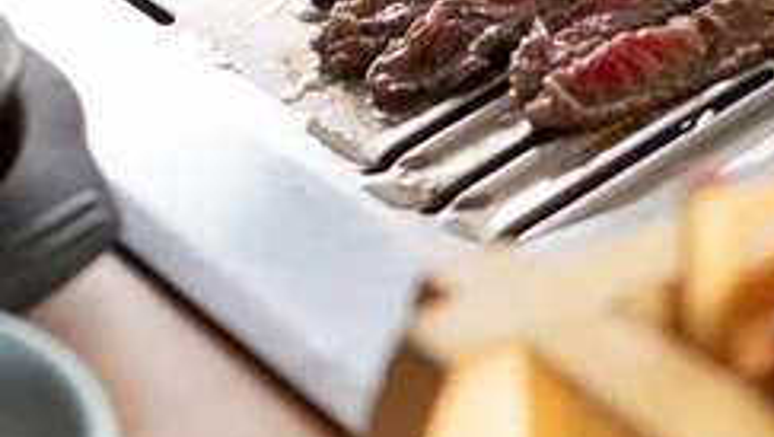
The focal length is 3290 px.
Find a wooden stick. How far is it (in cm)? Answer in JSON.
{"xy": [711, 263], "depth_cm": 63.0}
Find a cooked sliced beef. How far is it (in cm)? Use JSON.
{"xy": [673, 52], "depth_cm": 86.1}
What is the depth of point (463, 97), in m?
0.869
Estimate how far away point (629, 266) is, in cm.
64.2
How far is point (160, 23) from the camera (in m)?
0.909
